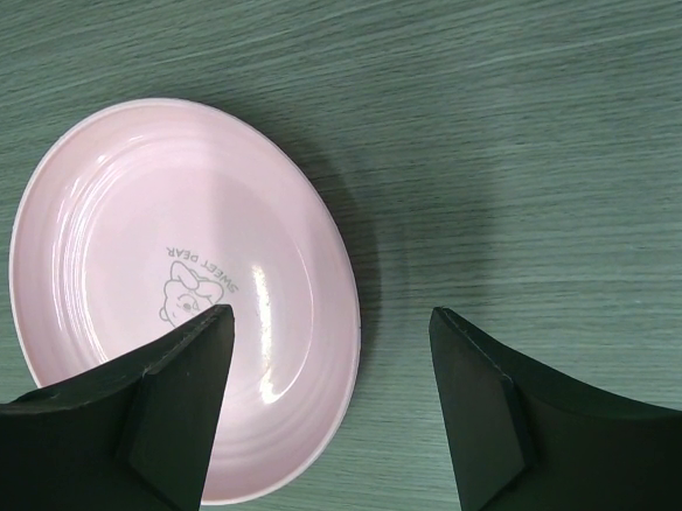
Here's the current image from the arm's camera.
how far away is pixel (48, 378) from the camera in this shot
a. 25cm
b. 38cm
a
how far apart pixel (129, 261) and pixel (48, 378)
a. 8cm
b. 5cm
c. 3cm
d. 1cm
a
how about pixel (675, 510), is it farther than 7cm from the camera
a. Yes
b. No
b
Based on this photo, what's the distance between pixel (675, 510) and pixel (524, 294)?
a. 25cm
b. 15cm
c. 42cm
b
